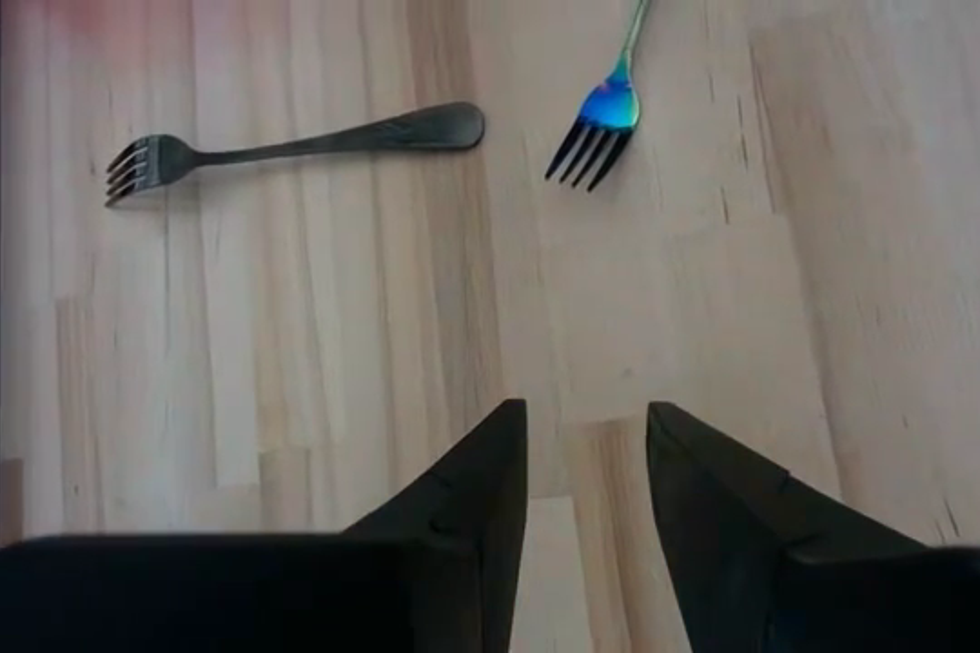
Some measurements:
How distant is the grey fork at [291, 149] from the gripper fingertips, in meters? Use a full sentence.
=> The grey fork at [291, 149] lies roughly 0.227 m from the fingertips.
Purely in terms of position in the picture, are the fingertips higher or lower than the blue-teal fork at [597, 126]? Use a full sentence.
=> The fingertips are lower in the picture.
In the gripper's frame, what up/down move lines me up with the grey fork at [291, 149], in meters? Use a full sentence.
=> The up/down move of the end effector in its own frame that lines it up with the grey fork at [291, 149] is 0.043 m up.
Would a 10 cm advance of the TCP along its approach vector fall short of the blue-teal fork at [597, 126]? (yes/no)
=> Yes
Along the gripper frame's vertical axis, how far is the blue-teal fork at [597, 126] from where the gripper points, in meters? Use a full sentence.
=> For the arm to point straight at the blue-teal fork at [597, 126], its up/down shift in the gripper's frame is 0.053 m up.
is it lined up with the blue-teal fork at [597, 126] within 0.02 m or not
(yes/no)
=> No
